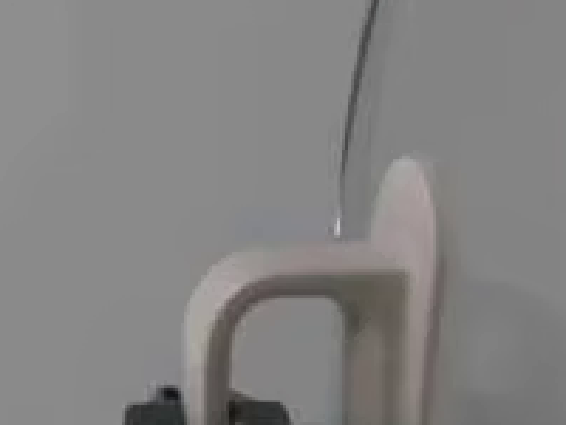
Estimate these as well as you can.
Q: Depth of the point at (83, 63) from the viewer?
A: 58.8cm
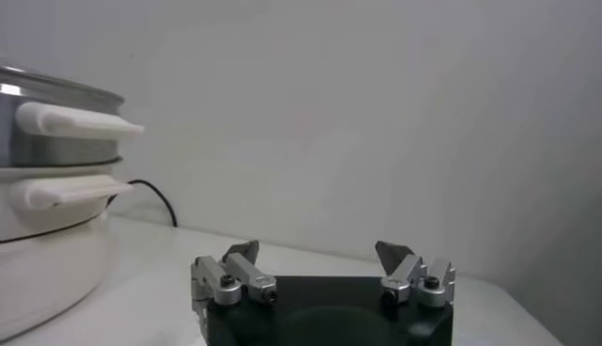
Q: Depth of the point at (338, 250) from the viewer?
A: 56.7cm
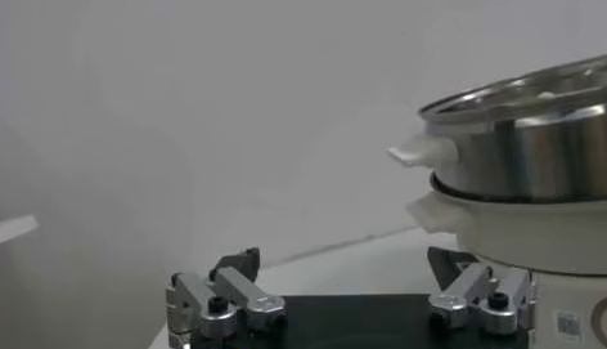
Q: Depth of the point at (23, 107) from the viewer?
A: 69.5cm
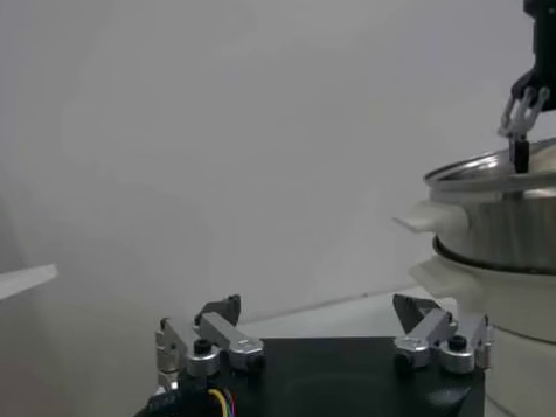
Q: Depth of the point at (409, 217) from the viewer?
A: 33.6cm
